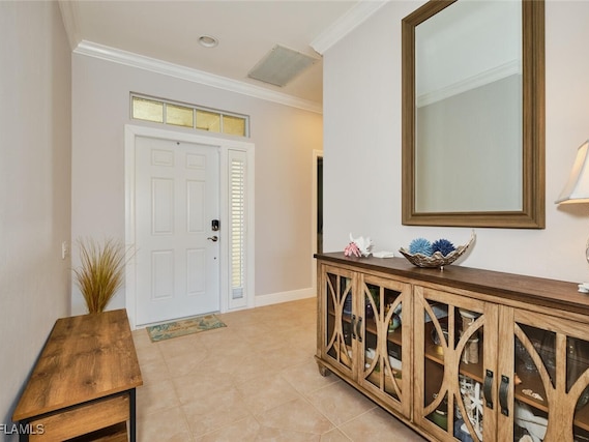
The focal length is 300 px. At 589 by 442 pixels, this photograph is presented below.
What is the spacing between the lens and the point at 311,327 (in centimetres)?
313

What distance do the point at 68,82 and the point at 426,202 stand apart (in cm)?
310

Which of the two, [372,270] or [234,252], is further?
[234,252]

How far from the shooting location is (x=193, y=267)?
3.49 m

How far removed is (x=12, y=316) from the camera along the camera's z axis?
1.13 m

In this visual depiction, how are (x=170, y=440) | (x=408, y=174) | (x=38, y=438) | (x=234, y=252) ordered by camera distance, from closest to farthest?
(x=38, y=438) → (x=170, y=440) → (x=408, y=174) → (x=234, y=252)

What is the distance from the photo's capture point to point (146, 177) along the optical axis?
3214mm

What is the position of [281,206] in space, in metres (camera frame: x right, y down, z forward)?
(-0.17, -0.19, 4.01)

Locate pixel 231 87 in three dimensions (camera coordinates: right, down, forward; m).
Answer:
(-0.75, -1.59, 3.62)

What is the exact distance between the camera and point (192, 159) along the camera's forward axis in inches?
136

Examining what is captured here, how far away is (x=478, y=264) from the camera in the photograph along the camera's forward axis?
63.4 inches

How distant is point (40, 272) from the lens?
1576mm

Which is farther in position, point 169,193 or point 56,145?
point 169,193

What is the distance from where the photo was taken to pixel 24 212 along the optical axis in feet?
4.30

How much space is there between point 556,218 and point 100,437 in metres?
2.22

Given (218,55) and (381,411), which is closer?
(381,411)

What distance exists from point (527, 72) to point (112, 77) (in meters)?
3.40

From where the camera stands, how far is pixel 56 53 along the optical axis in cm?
211

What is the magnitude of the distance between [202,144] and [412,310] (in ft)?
9.51

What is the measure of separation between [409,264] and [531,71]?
3.64 ft

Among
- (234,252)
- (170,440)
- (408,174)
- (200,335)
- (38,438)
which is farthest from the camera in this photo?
(234,252)

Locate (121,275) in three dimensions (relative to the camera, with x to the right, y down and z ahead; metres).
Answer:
(-1.71, 0.55, 3.06)

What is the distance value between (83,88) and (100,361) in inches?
104
